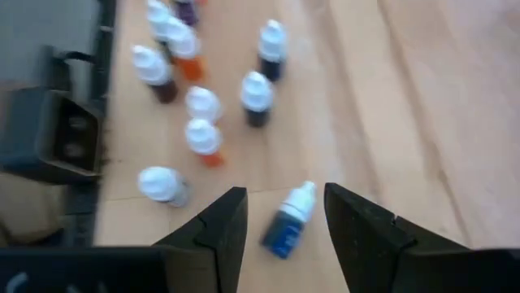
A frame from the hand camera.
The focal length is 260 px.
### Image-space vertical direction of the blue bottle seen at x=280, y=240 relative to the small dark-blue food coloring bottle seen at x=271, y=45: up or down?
down

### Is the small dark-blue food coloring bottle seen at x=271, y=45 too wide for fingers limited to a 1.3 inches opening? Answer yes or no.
No.

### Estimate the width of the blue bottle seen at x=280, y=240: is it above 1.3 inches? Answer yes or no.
No.

